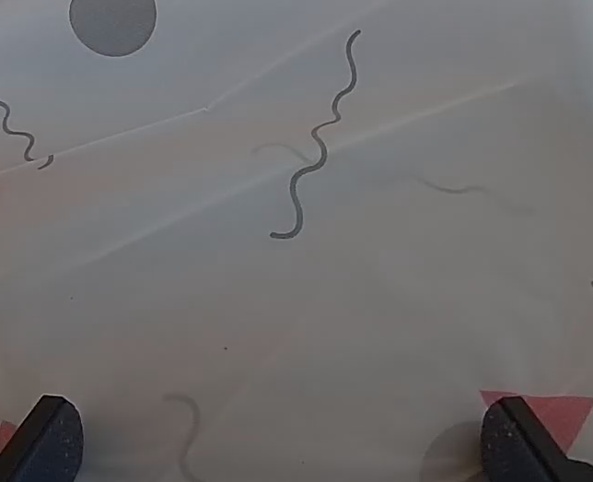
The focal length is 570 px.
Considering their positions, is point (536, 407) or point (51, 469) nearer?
point (51, 469)

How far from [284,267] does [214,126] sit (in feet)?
0.196

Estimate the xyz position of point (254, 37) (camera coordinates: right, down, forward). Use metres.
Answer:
(-0.014, -0.069, 0.182)

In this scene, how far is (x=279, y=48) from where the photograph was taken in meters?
0.184

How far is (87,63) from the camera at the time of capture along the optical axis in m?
0.184

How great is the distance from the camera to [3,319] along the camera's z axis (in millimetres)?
130

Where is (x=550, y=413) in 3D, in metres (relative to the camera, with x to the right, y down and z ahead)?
(0.058, 0.039, 0.117)

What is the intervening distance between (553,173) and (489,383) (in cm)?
8.1

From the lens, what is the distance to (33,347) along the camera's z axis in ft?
0.409

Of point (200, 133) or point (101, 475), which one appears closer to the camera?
point (101, 475)

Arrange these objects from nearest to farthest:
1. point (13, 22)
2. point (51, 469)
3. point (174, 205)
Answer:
point (51, 469), point (174, 205), point (13, 22)

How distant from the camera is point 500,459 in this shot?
0.100 meters

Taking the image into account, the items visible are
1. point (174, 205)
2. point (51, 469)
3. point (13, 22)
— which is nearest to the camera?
point (51, 469)

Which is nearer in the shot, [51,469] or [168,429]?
[51,469]

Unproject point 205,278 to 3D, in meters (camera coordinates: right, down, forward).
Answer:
(-0.022, 0.009, 0.139)

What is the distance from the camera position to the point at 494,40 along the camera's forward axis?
0.183 metres

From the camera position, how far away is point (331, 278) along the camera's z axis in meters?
0.140

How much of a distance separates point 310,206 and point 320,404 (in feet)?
0.188

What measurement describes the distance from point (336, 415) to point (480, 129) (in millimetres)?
108

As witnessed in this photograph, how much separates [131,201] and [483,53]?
0.423 ft

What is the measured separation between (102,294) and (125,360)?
21 mm

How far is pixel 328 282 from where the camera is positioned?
0.140m

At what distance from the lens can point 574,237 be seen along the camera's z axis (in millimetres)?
152
